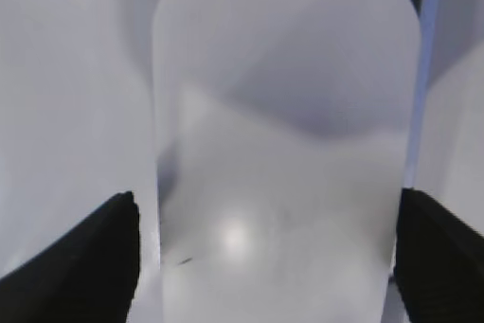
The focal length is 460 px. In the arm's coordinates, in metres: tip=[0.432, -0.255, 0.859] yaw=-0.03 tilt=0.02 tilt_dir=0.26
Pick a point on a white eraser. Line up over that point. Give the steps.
White eraser: at (283, 132)
Spot straight below the gripper: (265, 220)
Error right in the image ≈ 0.004 m
Error up in the image ≈ 0.025 m
Image right, in the arm's axes = (cos(yaw), sin(yaw)) = (cos(-0.03), sin(-0.03)) = (1.000, -0.030)
Image up, in the arm's axes = (-sin(yaw), cos(yaw)) = (0.030, 1.000)
Move = error right * image right + error up * image up = 0.004 * (1.000, -0.030) + 0.025 * (0.030, 1.000) = (0.005, 0.025) m
New position = tip + move = (0.432, -0.255) + (0.005, 0.025) = (0.437, -0.230) m
Distance to move = sqrt(0.005^2 + 0.025^2) = 0.025 m
Already lined up (within 0.02 m)? 0.025 >= 0.02, so no
